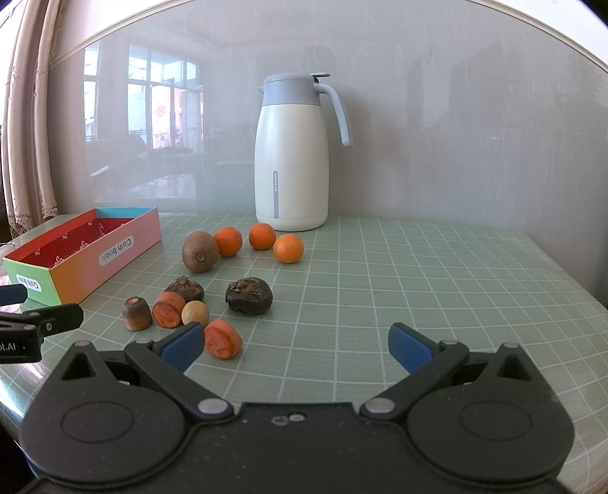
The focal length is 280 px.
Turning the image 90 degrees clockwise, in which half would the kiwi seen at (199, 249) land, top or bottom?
Top
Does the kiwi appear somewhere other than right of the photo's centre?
Yes
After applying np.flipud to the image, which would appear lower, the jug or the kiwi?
The jug
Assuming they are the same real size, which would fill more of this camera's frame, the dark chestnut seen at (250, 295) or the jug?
The dark chestnut
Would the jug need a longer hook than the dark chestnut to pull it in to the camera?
Yes
